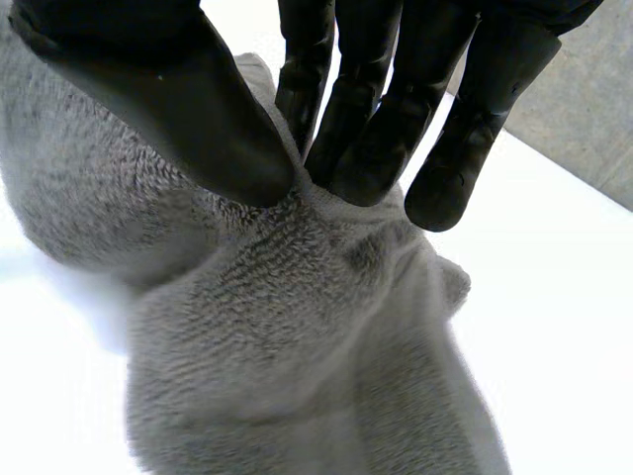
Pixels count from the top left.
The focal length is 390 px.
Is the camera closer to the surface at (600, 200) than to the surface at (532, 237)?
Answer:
Nope
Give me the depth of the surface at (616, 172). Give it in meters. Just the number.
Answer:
0.567
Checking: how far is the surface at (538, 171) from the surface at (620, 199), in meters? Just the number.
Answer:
0.124
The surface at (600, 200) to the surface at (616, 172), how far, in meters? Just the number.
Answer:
0.051
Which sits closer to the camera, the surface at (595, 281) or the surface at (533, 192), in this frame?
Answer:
surface at (595, 281)
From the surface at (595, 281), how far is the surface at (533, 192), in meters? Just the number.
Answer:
0.162
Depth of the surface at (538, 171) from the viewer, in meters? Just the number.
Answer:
0.576
